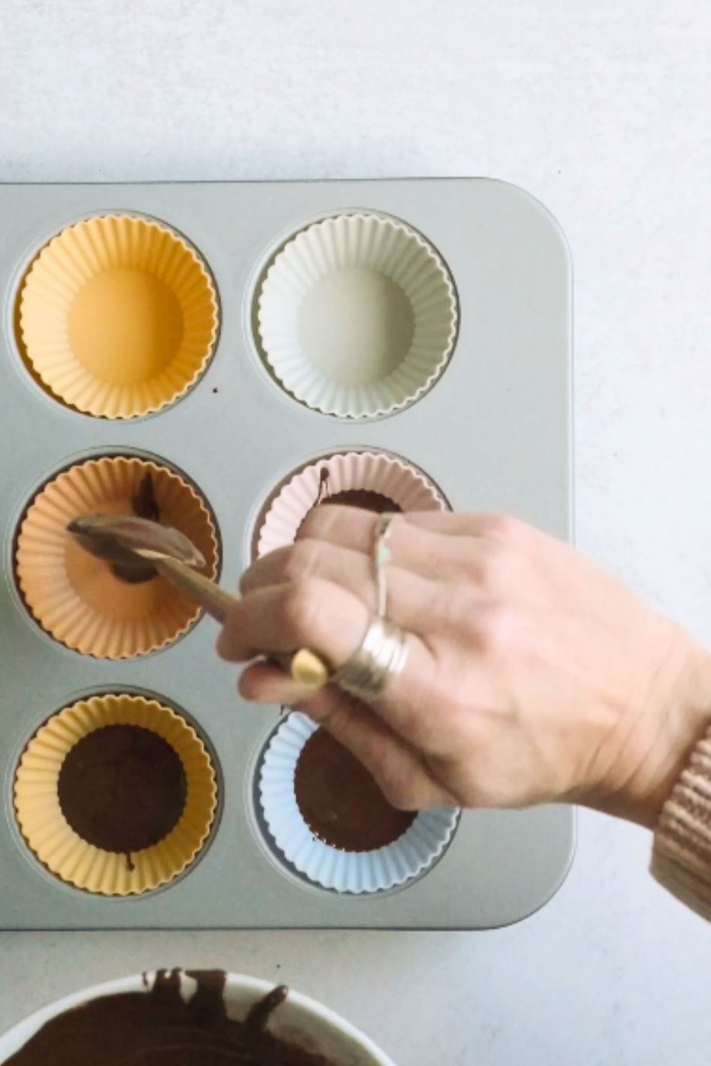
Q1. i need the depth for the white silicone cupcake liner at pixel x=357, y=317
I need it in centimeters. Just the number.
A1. 58.4

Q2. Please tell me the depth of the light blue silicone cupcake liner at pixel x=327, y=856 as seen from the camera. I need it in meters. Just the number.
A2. 0.555

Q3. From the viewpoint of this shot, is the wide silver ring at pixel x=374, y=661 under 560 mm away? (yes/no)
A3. yes

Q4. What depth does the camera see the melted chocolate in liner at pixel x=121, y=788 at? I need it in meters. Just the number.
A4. 0.564

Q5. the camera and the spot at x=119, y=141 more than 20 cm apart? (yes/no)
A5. yes

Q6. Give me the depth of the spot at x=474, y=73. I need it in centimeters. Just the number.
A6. 59.8

